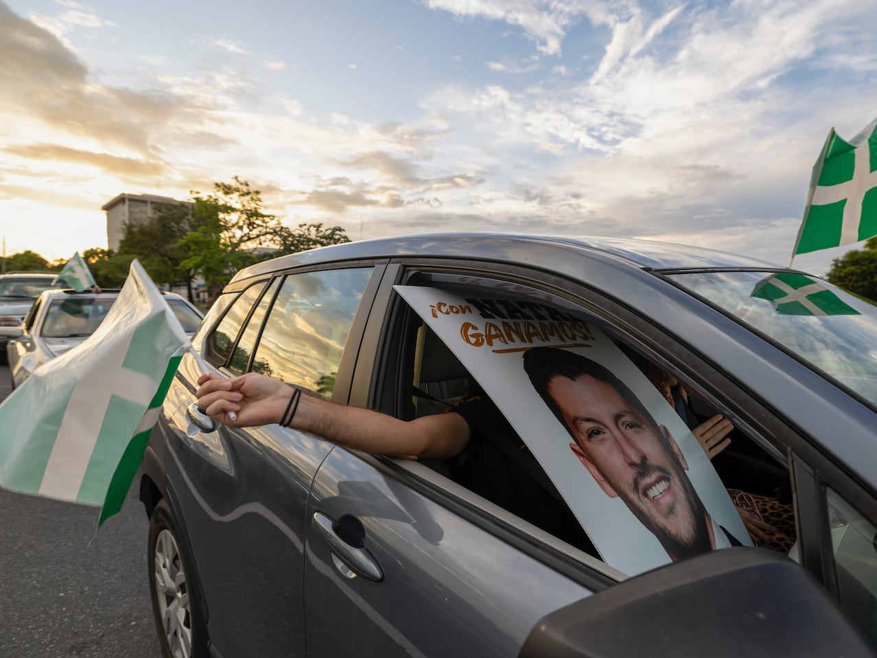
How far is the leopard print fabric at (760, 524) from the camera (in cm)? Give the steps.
Opposite edges: (728, 488), (787, 552)
True size ≈ 25.2 cm
Size in the image = √((787 - 728)² + (552 - 488)²) = 87 px
Focal length ≈ 610 px
Distance from the camera = focal length · true size / size in the image = 610 · 25.2 / 87 = 176.7 cm
